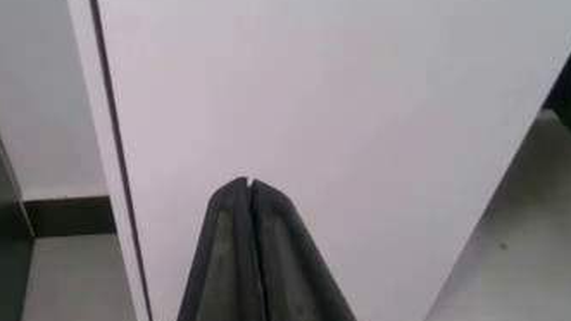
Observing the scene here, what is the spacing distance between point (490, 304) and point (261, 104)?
36.6 cm

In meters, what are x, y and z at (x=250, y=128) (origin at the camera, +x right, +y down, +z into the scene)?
(-0.022, -0.019, 0.341)

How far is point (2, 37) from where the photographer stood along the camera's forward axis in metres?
0.567

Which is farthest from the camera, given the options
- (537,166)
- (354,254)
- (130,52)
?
(537,166)

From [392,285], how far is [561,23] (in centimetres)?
24.4

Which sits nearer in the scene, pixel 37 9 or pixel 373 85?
pixel 373 85

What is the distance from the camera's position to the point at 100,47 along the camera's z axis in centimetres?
28.9

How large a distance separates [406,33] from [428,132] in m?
0.077

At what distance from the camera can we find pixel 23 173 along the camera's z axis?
27.29 inches

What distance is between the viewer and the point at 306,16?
296 millimetres

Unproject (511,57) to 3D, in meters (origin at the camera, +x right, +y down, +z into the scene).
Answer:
(0.123, -0.055, 0.339)

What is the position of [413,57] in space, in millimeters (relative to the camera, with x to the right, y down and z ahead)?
(67, -55, 326)

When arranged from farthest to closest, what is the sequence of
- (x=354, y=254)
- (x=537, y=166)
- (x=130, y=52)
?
(x=537, y=166)
(x=354, y=254)
(x=130, y=52)

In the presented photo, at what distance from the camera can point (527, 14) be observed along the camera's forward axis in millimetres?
320

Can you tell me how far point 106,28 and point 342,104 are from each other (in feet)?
0.459

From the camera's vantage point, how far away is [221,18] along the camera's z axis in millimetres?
288

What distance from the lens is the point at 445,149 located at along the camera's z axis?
38.1 centimetres

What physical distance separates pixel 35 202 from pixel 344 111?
0.534 metres

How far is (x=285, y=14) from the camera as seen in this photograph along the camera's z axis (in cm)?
29.4

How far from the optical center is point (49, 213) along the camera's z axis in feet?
2.405

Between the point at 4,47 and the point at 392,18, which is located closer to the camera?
the point at 392,18

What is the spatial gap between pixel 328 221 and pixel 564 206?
0.364 meters

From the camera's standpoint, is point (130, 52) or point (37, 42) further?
point (37, 42)
